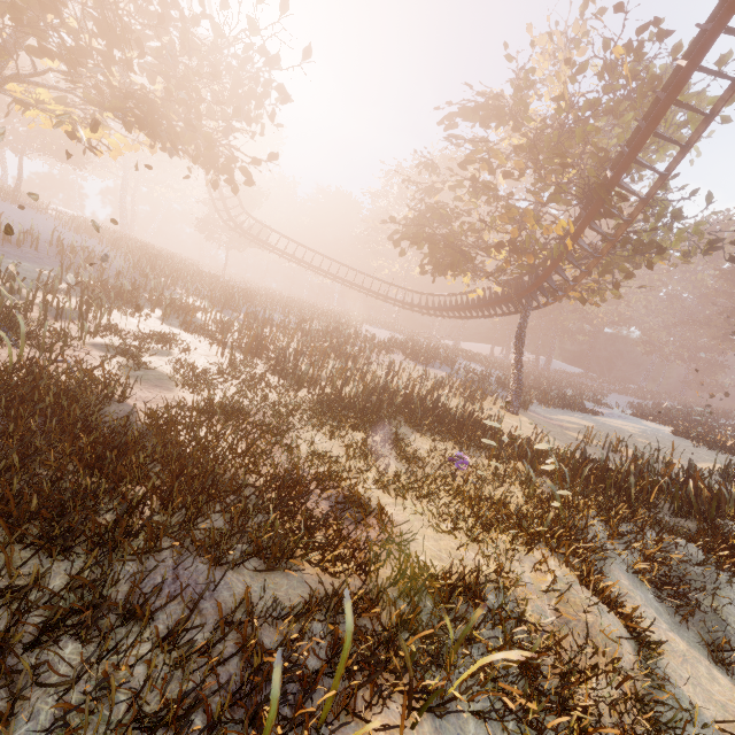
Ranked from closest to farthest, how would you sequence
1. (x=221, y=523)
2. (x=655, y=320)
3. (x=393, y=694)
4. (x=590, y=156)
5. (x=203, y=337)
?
(x=393, y=694), (x=221, y=523), (x=203, y=337), (x=590, y=156), (x=655, y=320)

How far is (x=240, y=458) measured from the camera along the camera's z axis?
6891 mm

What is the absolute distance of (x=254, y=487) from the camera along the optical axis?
6191 millimetres

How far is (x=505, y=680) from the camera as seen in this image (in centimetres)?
431

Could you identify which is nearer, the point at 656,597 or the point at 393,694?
the point at 393,694

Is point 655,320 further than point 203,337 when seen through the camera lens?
Yes

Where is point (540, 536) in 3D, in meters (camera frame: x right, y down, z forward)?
(3.30, 3.23, 7.01)

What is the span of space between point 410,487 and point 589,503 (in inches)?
175

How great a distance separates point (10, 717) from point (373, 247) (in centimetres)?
5910

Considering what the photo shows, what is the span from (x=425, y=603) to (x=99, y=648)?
11.7 feet

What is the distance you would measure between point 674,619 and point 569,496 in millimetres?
3079

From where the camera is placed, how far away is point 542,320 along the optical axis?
62.4 metres

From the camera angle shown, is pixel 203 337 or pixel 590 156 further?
pixel 590 156

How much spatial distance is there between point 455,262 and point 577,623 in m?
16.7

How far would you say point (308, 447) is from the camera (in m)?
8.62

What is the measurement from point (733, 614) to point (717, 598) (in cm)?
29

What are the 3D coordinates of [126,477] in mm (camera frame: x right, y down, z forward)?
(-3383, 1542, 5168)

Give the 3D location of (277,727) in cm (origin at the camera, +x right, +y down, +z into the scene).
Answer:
(-72, 288, 294)

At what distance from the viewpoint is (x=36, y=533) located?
3.99m

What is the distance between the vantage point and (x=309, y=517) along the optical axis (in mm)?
6000

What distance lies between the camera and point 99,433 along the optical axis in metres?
5.90

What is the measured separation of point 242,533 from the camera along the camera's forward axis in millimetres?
4879

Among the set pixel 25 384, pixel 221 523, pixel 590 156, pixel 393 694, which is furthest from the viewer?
pixel 590 156
